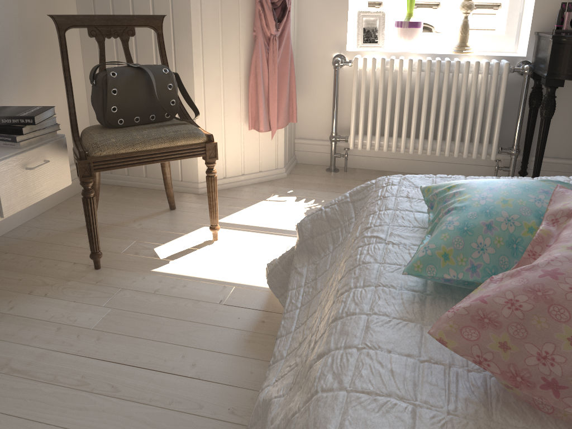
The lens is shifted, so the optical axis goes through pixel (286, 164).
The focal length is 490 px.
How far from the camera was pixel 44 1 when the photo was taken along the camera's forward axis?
2.22m

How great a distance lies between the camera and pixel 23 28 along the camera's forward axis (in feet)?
6.93

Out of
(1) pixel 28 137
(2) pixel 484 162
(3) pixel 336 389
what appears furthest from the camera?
(2) pixel 484 162

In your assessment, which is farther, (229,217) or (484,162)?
(484,162)

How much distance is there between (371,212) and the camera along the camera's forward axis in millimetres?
1130

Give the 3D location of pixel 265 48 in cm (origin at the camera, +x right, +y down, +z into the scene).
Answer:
(-11, -59, 250)

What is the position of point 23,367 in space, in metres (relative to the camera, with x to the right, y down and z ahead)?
(-0.71, 0.55, 1.33)

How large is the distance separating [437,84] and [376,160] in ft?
1.94

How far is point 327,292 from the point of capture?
3.39 ft

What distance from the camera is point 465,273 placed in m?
0.75

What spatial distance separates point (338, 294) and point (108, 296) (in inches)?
42.4

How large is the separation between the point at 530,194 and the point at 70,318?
53.6 inches

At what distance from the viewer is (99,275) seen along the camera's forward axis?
70.0 inches

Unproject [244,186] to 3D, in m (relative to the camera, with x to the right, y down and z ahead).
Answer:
(-0.22, 0.12, 2.67)

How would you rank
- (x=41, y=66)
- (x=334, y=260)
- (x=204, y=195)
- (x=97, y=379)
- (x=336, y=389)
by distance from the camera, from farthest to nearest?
(x=204, y=195) → (x=41, y=66) → (x=97, y=379) → (x=334, y=260) → (x=336, y=389)

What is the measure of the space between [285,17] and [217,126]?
0.66 metres

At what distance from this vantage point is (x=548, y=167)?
2.73 meters

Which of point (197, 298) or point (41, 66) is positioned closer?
point (197, 298)

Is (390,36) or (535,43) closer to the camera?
(535,43)

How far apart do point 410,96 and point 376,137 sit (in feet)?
1.03

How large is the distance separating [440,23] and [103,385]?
2.54 m

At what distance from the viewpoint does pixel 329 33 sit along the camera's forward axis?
281 centimetres

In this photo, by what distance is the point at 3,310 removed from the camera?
1572 millimetres
